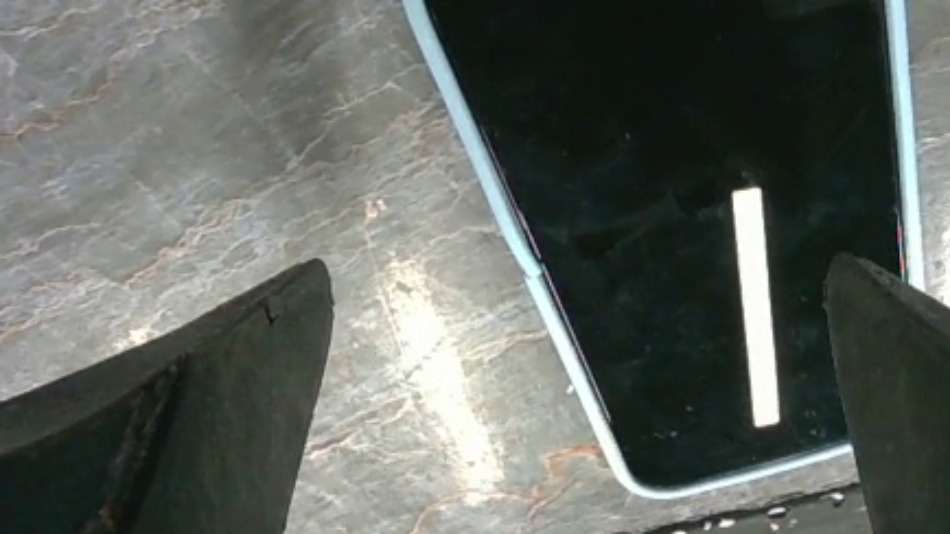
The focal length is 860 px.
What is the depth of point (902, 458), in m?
0.115
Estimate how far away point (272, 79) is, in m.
0.143
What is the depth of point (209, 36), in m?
0.137
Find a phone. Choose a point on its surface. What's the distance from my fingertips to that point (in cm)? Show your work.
Where the fingertips would meet: at (578, 283), depth ≈ 14.9 cm
Phone: at (655, 7), depth ≈ 13.4 cm
Ahead = object depth − fingertip depth = 13.4 − 14.9 = -1.5 cm
Right of the fingertips ≈ 1.2 cm
Down from the fingertips ≈ -4.5 cm
Total distance = √(ahead² + right² + down²) = √((-1.5)² + 1.2² + (-4.5)²) = 4.9 cm
